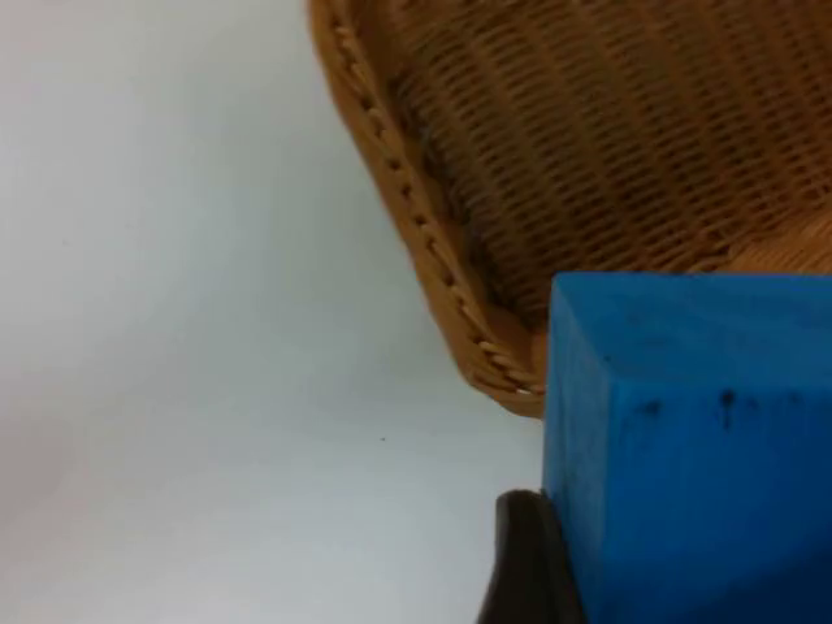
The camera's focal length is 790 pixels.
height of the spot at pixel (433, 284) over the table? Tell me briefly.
Its height is 2.6 inches.
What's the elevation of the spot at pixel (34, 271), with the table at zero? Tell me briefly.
It's 0.0 inches up.
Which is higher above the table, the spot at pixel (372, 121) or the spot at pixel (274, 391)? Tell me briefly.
The spot at pixel (372, 121) is higher.
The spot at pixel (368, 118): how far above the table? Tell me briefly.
It's 2.5 inches up.
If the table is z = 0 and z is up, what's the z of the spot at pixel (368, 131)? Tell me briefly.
It's 2.5 inches up.
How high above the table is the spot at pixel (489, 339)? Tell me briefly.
Its height is 2.7 inches.
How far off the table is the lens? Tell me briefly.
It's 12.8 inches up.
